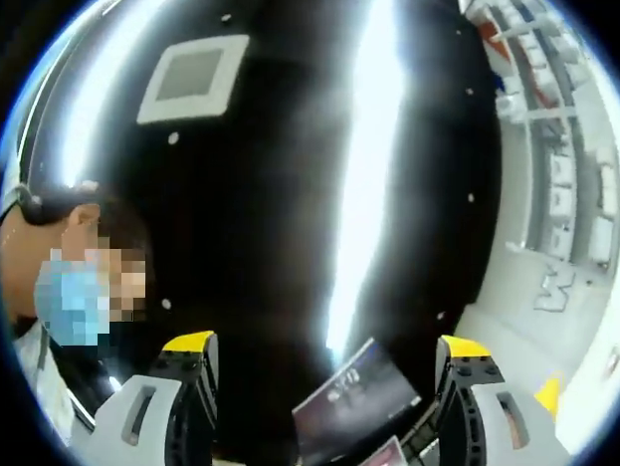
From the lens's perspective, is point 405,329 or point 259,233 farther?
point 405,329

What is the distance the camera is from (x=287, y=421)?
214.2cm

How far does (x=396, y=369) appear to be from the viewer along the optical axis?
0.553 meters

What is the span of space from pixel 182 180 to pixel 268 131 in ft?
2.731

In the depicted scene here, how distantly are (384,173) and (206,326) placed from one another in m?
2.273

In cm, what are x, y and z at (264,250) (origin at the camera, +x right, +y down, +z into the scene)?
(-38.5, 14.4, 174.5)

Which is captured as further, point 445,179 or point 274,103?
point 445,179

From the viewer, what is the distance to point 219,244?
167.5cm

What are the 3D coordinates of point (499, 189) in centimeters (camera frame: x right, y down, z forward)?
(261.4, -65.5, 201.7)

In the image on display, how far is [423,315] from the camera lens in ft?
7.093

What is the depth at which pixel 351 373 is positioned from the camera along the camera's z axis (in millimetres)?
695

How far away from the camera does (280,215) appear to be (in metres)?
1.720

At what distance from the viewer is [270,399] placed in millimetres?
2029

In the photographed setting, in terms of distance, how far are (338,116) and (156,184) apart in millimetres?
1719

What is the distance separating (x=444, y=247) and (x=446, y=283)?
47.4cm

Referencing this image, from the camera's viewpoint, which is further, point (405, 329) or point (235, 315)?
point (405, 329)

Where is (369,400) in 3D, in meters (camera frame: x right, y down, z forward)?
(0.199, 0.581, 0.540)

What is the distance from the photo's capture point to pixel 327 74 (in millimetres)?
1573

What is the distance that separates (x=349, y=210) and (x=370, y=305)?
102.1 centimetres

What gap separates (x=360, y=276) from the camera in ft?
6.487

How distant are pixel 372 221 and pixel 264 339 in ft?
5.108
